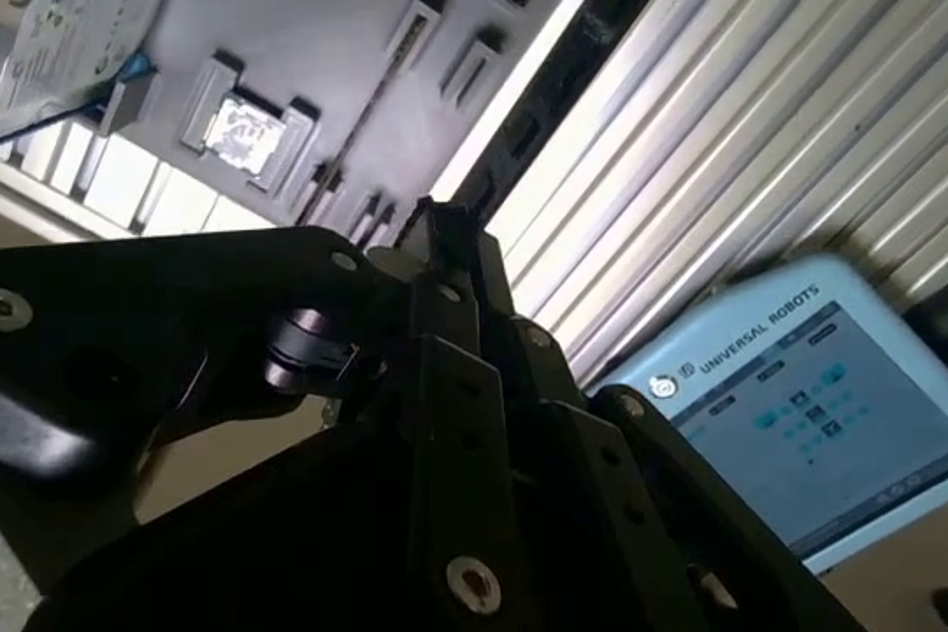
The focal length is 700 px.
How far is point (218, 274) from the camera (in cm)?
9.3
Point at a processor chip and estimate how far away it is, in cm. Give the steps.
Pixel: (244, 136)
Edges: (212, 118), (275, 152)
Span in the image = √((275 - 212)² + (152 - 118)²) = 72 px
Real span ≈ 3.9 cm
Distance = focal length · real span / span in the image = 700 · 3.9 / 72 = 37.9 cm
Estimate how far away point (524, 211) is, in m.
0.41
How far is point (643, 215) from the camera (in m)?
0.41
